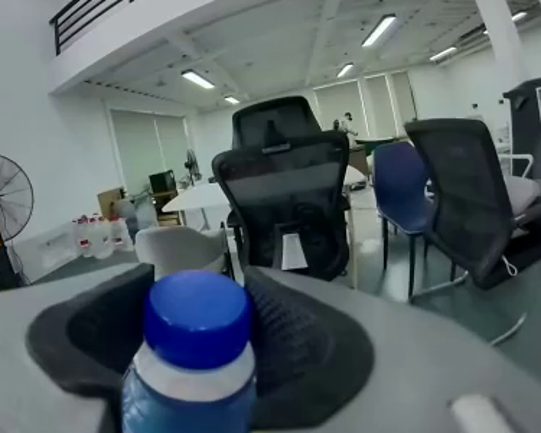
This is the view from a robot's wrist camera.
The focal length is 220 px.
The estimated depth of point <146, 197> from the camera is 329 cm.
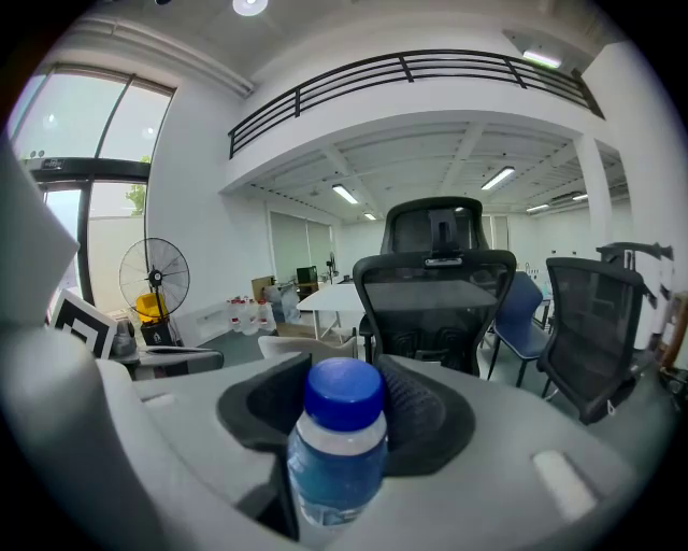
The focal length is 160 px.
The estimated depth of point <282, 404> from the camera is 7 cm.
